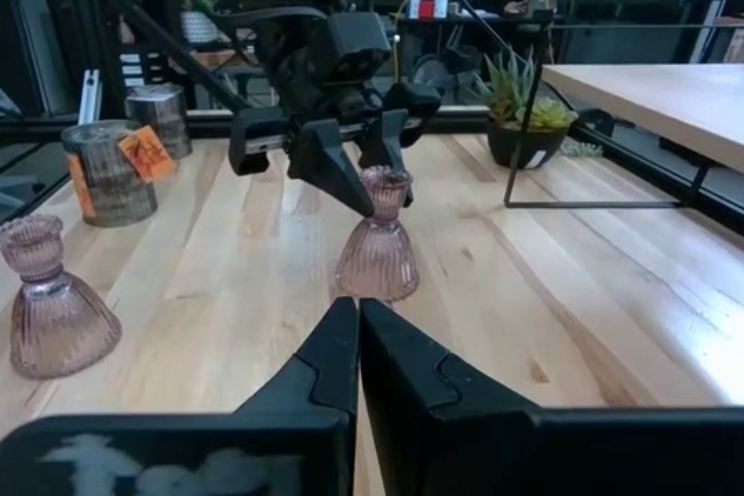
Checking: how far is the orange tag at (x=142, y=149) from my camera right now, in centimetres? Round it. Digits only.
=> 44
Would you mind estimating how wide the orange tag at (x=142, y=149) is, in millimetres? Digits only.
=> 34
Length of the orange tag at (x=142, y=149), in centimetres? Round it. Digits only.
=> 5
